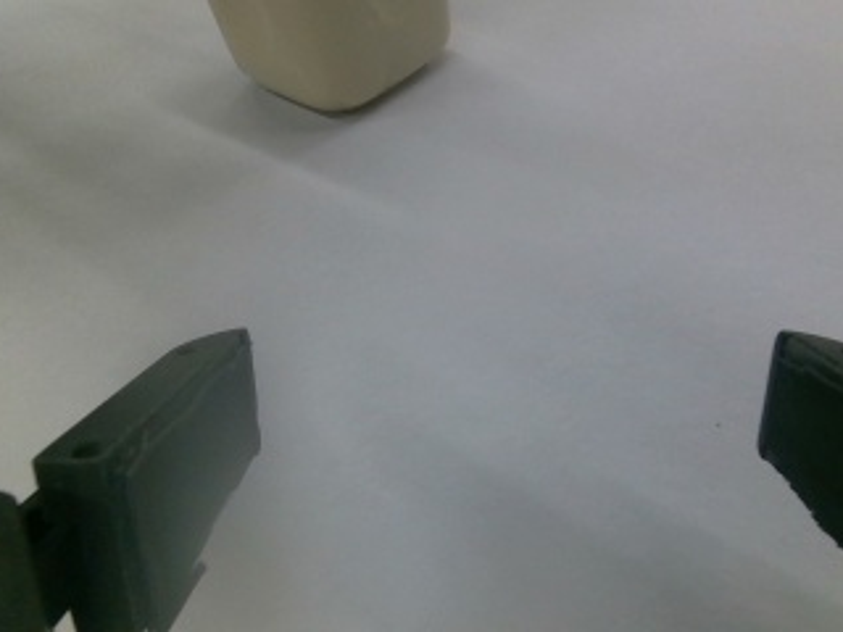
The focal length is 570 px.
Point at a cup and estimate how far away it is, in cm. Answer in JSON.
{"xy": [335, 43], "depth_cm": 21.1}
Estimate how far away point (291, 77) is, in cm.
22.9
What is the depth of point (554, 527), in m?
0.13
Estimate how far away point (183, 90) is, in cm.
27.0
